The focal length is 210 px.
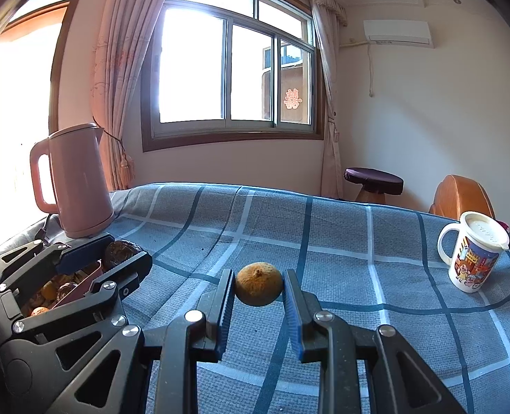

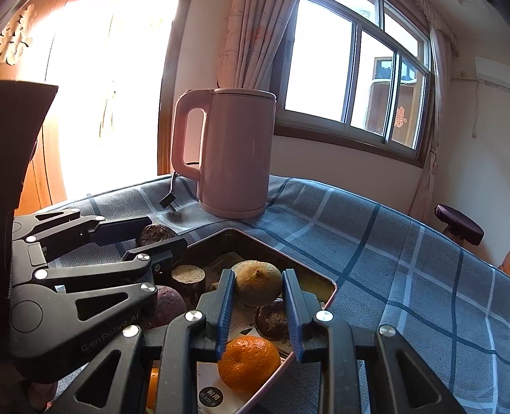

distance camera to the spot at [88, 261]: 8 inches.
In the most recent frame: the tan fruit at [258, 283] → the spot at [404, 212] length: 95 inches.
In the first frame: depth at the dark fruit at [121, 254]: 5 inches.
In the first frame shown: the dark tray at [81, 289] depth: 6 inches.
